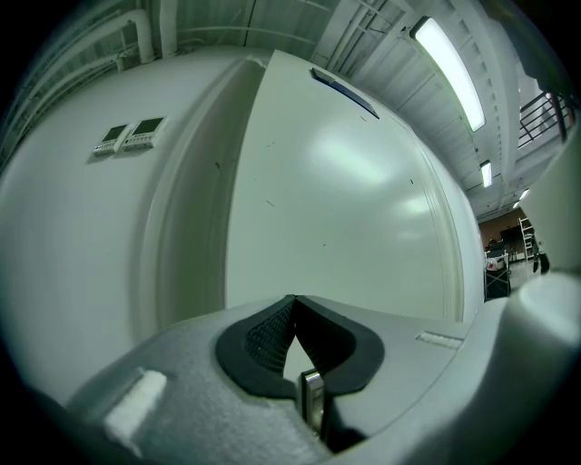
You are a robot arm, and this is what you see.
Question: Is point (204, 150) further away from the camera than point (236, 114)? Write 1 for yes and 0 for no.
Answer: 0

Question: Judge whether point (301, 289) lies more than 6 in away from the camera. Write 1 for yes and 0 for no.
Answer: 0

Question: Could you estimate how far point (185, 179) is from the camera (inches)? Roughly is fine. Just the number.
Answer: 7

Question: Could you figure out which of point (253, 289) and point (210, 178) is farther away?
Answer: point (210, 178)

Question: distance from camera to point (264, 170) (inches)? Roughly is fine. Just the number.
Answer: 5

